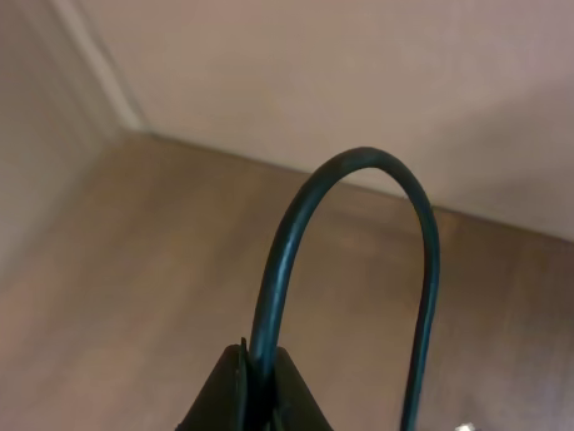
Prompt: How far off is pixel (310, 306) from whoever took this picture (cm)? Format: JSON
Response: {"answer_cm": 34.0}

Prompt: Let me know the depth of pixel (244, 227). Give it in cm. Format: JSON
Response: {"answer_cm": 39.8}

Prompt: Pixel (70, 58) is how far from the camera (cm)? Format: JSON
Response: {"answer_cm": 38.7}

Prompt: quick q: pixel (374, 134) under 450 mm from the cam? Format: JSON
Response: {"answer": true}

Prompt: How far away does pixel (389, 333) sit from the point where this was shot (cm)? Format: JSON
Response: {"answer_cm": 31.7}

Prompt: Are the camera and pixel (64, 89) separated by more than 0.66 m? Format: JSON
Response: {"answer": false}

